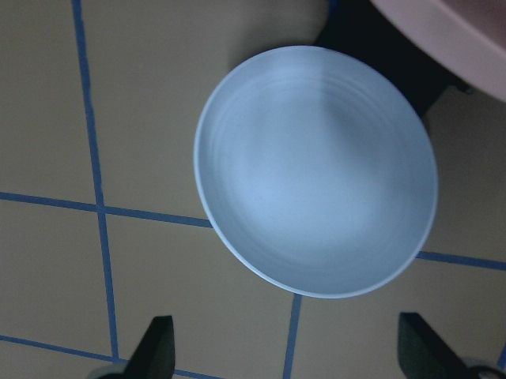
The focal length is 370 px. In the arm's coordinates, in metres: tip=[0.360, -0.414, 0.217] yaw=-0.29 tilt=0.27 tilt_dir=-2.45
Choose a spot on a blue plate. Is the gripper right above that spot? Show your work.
Blue plate: pixel (315, 170)
Spot straight below the gripper: (301, 178)
Offset right in the image ≈ 0.013 m
Offset up in the image ≈ 0.008 m
Image right, in the arm's axes = (cos(yaw), sin(yaw)) = (cos(-0.29), sin(-0.29)) = (0.958, -0.286)
Image up, in the arm's axes = (-sin(yaw), cos(yaw)) = (0.286, 0.958)
Move = offset right · image right + offset up · image up = 0.013 · (0.958, -0.286) + 0.008 · (0.286, 0.958) = (0.015, 0.004) m
New position = tip + move = (0.360, -0.414) + (0.015, 0.004) = (0.375, -0.410) m
Distance to move = √(0.015² + 0.004²) = 0.016 m
Lined up (within 0.02 m)? 0.016 < 0.02, so yes
